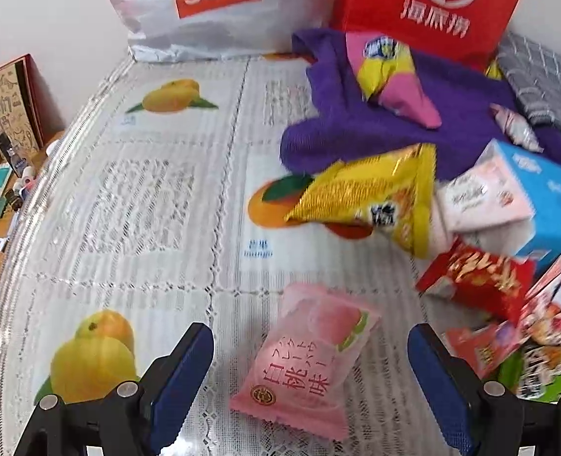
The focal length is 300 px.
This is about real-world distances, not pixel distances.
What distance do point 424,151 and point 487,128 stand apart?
231 mm

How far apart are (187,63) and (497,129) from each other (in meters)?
0.373

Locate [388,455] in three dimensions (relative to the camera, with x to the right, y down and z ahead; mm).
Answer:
(50, 110, 110)

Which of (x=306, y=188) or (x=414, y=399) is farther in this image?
(x=306, y=188)

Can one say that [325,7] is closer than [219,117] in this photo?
No

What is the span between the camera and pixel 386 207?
154 mm

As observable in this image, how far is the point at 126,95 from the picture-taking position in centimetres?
26.1

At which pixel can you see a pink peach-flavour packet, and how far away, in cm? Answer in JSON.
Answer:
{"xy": [307, 359], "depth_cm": 12.2}

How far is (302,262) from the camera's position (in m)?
0.172

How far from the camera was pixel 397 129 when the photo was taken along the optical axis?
0.644 feet

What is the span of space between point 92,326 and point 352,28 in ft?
1.282

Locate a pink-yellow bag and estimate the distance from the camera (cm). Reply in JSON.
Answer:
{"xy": [391, 78], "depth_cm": 23.6}

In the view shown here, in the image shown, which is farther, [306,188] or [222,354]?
[306,188]

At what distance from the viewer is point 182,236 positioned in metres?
0.175

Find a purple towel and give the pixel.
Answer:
[391, 127]

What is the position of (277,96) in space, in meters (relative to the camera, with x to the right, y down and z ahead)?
(-0.005, -0.122, 0.265)

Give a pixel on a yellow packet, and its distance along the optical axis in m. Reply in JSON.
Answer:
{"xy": [371, 196], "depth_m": 0.154}

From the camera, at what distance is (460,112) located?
0.289 meters

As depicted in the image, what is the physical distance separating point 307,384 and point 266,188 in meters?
0.126

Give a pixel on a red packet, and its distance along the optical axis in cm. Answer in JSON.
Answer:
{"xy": [479, 280], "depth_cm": 14.3}

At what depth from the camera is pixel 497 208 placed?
0.503ft

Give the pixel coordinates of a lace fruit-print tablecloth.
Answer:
[144,201]

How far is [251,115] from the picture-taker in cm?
24.6
